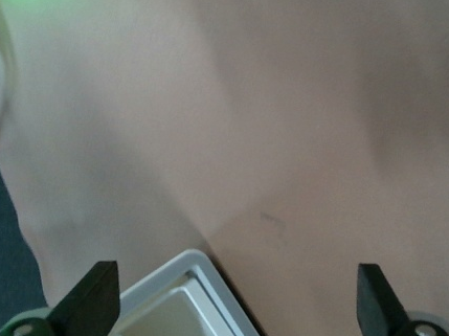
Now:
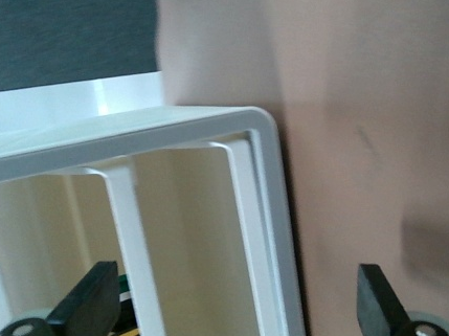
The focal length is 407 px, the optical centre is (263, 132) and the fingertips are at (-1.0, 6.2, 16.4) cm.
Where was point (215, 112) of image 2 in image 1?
[157, 271]
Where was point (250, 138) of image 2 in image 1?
[194, 273]
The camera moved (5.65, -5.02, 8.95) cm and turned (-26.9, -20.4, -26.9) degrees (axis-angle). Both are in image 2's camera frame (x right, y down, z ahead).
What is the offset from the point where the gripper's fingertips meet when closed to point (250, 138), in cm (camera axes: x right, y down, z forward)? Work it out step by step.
Same point in image 1: (194, 273)
Lens distortion: small
Corrected for the turn = (194, 273) rotated by (26.9, 20.4, 26.9) degrees = (328, 70)
Shift in x = 328 - 250 = 78 px
Pixels from centre = 328 - 263 = 65 px
Depth = (focal length * move right - pixels from centre * move ahead) / shift = (407 * 5.65 - 65 * 8.95) / 78 = (2299.55 - 581.75) / 78 = 1717.8 / 78 = 22.0 cm
Right of the camera = (x - centre x) * depth / focal length = (250 - 263) * 22.0 / 407 = -0.7 cm
Down from the camera = (y - centre y) * depth / focal length = (138 - 132) * 22.0 / 407 = 0.3 cm
From the fingertips = (right, down, depth) - fingertips = (-0.7, 0.3, 22.0) - (-1.0, 6.2, 16.4) = (0.3, -5.9, 5.6) cm
Between the fingers? no
